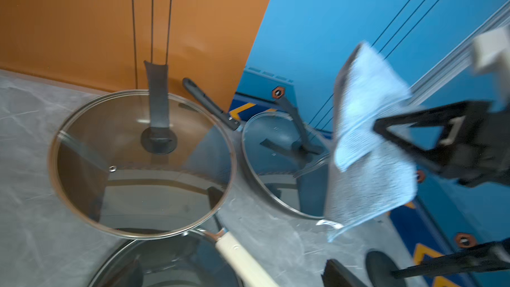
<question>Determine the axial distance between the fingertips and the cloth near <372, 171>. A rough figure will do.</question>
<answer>0.14 m</answer>
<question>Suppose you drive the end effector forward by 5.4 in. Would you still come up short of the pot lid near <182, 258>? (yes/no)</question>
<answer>yes</answer>
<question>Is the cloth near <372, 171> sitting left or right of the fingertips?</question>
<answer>right</answer>
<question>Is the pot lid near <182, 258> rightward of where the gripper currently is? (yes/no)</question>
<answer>no</answer>
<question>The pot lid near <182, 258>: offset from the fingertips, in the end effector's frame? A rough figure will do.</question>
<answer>left: 0.10 m / down: 0.21 m / forward: 0.17 m</answer>
